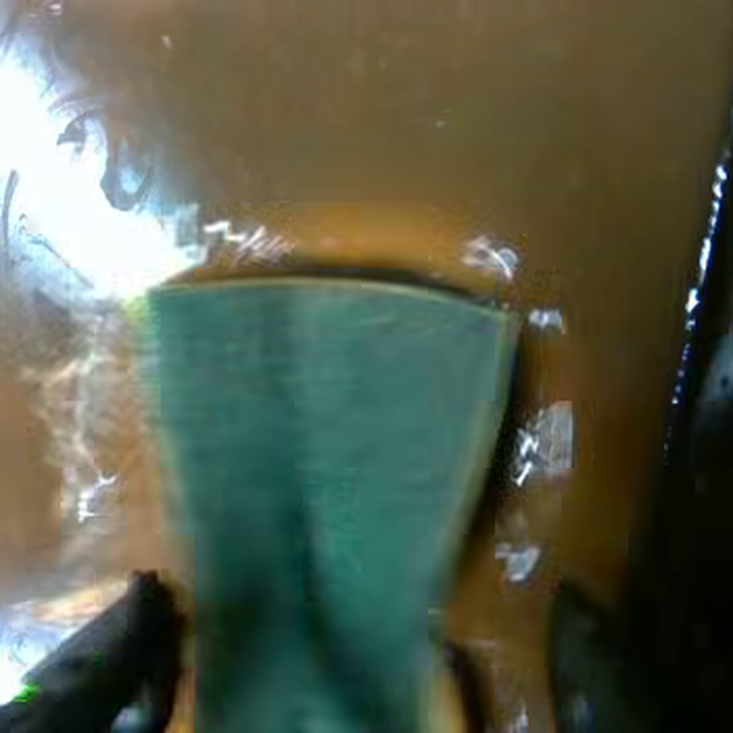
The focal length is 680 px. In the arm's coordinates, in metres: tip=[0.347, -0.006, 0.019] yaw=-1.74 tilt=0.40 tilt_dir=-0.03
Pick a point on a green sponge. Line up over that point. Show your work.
Green sponge: at (318, 481)
Where the gripper would land: (356, 609)
Gap right in the picture ≈ -0.005 m
Gap up in the picture ≈ 0.018 m
Picture right, in the arm's axes = (cos(yaw), sin(yaw)) = (cos(-1.74), sin(-1.74)) = (-0.168, -0.986)
Picture up, in the arm's axes = (-sin(yaw), cos(yaw)) = (0.986, -0.168)
Move = gap right · picture right + gap up · picture up = -0.005 · (-0.168, -0.986) + 0.018 · (0.986, -0.168) = (0.019, 0.002) m
Goal = tip + move = (0.347, -0.006) + (0.019, 0.002) = (0.366, -0.004) m
Distance to move = √(0.019² + 0.002²) = 0.019 m
Lined up to begin with (within 0.02 m)? 0.019 < 0.02, so yes
